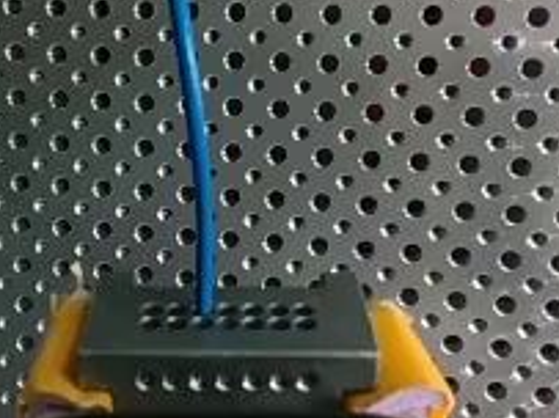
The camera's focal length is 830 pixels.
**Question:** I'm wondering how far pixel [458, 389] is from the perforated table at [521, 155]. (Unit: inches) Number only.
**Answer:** 4.3

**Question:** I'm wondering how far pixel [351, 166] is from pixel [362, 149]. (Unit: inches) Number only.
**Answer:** 0.3

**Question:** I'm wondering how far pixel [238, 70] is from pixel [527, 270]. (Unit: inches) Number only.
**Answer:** 5.9

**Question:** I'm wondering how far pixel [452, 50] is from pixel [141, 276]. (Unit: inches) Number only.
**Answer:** 6.7

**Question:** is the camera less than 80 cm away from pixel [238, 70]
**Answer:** yep

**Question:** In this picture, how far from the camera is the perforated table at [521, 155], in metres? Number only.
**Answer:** 0.350

